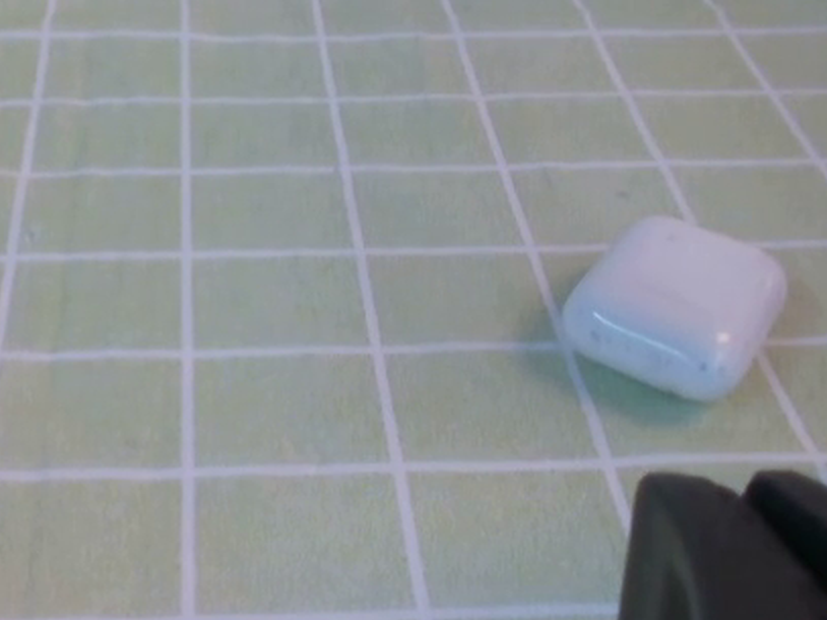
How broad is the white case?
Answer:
That'd be about 0.043 meters.
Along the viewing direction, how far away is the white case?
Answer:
It's about 0.293 meters away.
